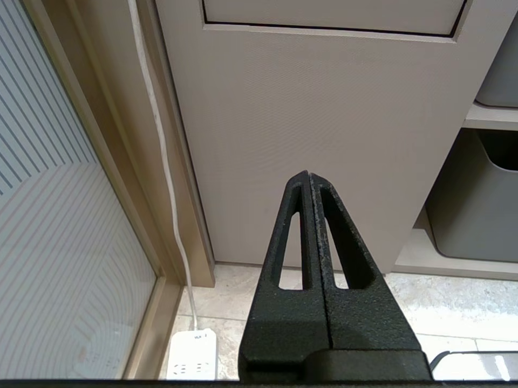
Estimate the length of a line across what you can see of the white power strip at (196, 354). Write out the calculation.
Actual size ~ 9.6 cm
Endpoints: (169, 354), (216, 354)
Size in pixels = 216 - 169 = 47 px
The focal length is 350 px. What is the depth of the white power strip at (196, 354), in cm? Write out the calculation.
Distance from the camera = focal length * actual size / size in pixels = 350 * 9.6 / 47 = 71.5 cm
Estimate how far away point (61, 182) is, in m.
0.404
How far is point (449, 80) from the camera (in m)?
0.451
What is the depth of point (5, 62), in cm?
31.6
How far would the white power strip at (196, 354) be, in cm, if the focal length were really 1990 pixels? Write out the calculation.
Distance from the camera = focal length * actual size / size in pixels = 1990 * 9.6 / 47 = 406.5 cm
